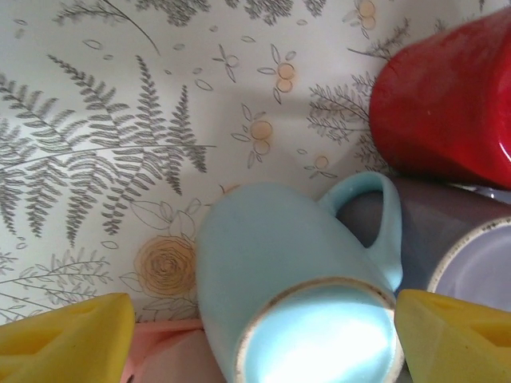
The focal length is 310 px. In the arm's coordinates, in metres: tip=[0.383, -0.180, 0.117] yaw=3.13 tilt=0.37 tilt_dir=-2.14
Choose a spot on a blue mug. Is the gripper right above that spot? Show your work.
Blue mug: pixel (297, 301)
Where the gripper would land: (264, 305)
Error right in the picture: about 0.009 m
Error up in the picture: about 0.003 m
Picture right, in the arm's axes = (cos(yaw), sin(yaw)) = (cos(3.13), sin(3.13)) = (-1.000, 0.012)
Picture up, in the arm's axes = (-sin(yaw), cos(yaw)) = (-0.012, -1.000)
Move = error right * picture right + error up * picture up = 0.009 * (-1.000, 0.012) + 0.003 * (-0.012, -1.000) = (-0.009, -0.003) m
Goal = tip + move = (0.383, -0.180) + (-0.009, -0.003) = (0.374, -0.183) m
Distance to move = sqrt((-0.009)^2 + (-0.003)^2) = 0.009 m
Lined up (within 0.02 m)? 0.009 < 0.02, so yes
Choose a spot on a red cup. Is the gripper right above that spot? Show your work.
Red cup: pixel (441, 109)
Where the gripper would land: (264, 305)
Error right in the picture: about 0.091 m
Error up in the picture: about 0.063 m
Picture right, in the arm's axes = (cos(yaw), sin(yaw)) = (cos(3.13), sin(3.13)) = (-1.000, 0.012)
Picture up, in the arm's axes = (-sin(yaw), cos(yaw)) = (-0.012, -1.000)
Move = error right * picture right + error up * picture up = 0.091 * (-1.000, 0.012) + 0.063 * (-0.012, -1.000) = (-0.092, -0.062) m
Goal = tip + move = (0.383, -0.180) + (-0.092, -0.062) = (0.291, -0.242) m
Distance to move = sqrt((-0.092)^2 + (-0.062)^2) = 0.111 m
Lined up (within 0.02 m)? 0.111 >= 0.02, so no
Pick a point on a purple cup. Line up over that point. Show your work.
Purple cup: pixel (457, 229)
Where the gripper would land: (264, 305)
Error right in the picture: about 0.083 m
Error up in the picture: about 0.014 m
Picture right, in the arm's axes = (cos(yaw), sin(yaw)) = (cos(3.13), sin(3.13)) = (-1.000, 0.012)
Picture up, in the arm's axes = (-sin(yaw), cos(yaw)) = (-0.012, -1.000)
Move = error right * picture right + error up * picture up = 0.083 * (-1.000, 0.012) + 0.014 * (-0.012, -1.000) = (-0.083, -0.013) m
Goal = tip + move = (0.383, -0.180) + (-0.083, -0.013) = (0.300, -0.193) m
Distance to move = sqrt((-0.083)^2 + (-0.013)^2) = 0.084 m
Already lined up (within 0.02 m)? 0.084 >= 0.02, so no
